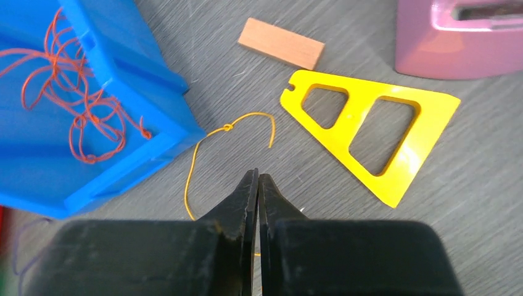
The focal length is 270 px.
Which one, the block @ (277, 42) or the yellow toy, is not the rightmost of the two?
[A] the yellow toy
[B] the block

B

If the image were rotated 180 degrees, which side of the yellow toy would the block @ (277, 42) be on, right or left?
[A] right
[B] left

A

